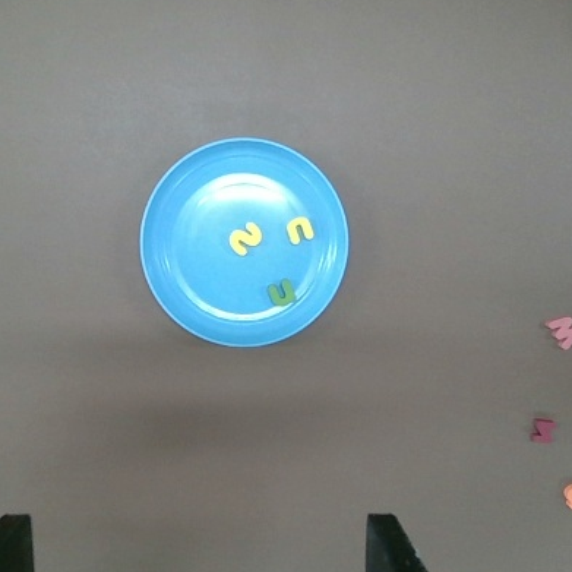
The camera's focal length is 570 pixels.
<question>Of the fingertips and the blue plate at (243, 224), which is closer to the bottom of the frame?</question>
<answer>the fingertips</answer>
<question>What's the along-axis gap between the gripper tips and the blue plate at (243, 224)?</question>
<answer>399 millimeters</answer>
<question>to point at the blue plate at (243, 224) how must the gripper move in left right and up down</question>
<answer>right 16 millimeters / up 113 millimeters</answer>
